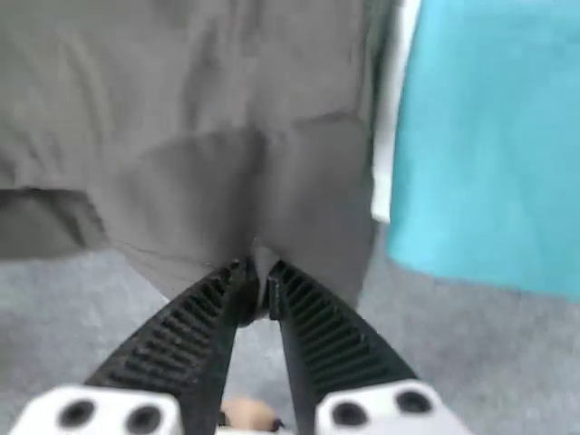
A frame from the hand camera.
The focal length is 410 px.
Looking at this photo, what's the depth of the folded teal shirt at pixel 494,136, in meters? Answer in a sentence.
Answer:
In camera coordinates, the folded teal shirt at pixel 494,136 has a depth of 0.191 m.
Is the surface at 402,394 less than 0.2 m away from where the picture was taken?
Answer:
Yep.
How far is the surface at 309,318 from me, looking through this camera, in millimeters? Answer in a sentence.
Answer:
The range from the camera to the surface at 309,318 is 107 mm.
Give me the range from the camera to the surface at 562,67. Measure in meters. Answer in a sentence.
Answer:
In this image, the depth of the surface at 562,67 is roughly 0.184 m.
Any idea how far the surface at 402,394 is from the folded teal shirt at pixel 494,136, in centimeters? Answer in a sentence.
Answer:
The distance separating the surface at 402,394 and the folded teal shirt at pixel 494,136 is roughly 15.2 cm.
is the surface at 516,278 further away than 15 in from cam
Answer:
Nope.
